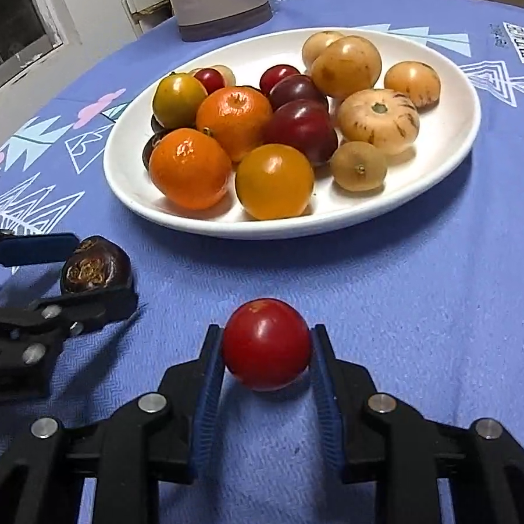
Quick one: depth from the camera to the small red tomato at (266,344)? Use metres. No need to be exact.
From where the picture was taken, the small red tomato at (266,344) is about 0.10 metres away.
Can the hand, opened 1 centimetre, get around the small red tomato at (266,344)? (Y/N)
N
